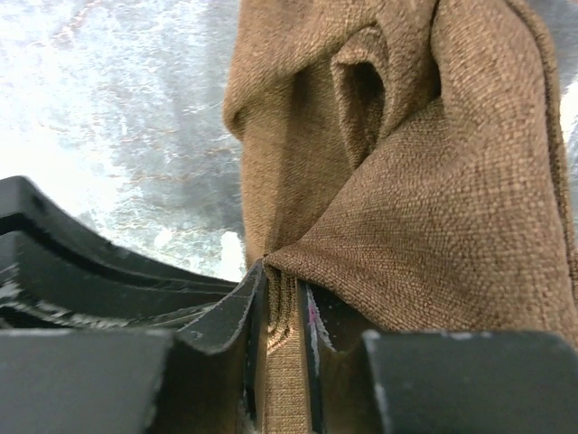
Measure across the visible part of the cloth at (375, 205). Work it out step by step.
Physical span ≈ 10.9 cm
Endpoints: (244, 220), (567, 185)
Span in pixels = √((567 − 244)² + (220 − 185)²) = 325 px
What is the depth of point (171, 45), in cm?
15.3
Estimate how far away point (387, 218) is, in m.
0.103
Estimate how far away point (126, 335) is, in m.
0.035
